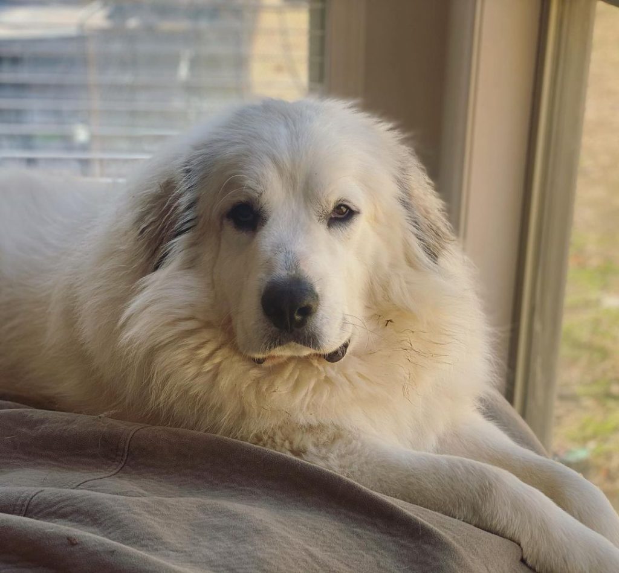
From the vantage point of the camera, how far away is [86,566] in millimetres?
1014

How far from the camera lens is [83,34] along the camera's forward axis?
127 inches

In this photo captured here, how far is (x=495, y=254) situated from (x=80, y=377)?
162cm

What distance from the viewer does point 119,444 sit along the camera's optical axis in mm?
1442

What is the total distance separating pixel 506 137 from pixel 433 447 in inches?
53.8

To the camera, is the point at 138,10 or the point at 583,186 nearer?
the point at 583,186

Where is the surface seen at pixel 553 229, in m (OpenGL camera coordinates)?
(0.88, 0.21, -2.45)

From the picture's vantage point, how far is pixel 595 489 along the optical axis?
1.47 meters

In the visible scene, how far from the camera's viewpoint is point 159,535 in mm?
1132

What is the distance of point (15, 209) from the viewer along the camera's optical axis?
7.37 ft

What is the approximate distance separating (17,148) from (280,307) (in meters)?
2.62

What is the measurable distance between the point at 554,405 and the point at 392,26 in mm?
1789

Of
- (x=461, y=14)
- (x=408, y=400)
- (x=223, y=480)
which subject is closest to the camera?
(x=223, y=480)

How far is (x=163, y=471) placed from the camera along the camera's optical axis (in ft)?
4.55

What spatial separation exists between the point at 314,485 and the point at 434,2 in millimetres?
2438

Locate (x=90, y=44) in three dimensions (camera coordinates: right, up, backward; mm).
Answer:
(-1039, 1149, -3234)

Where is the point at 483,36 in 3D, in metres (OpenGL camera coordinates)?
(0.64, 0.92, -2.50)

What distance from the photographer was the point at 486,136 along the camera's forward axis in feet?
8.43

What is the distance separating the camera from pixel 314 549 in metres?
1.15

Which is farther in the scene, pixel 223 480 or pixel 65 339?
pixel 65 339

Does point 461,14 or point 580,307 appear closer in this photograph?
point 580,307

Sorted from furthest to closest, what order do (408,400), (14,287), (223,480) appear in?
(14,287), (408,400), (223,480)

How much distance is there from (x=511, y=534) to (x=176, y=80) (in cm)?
264
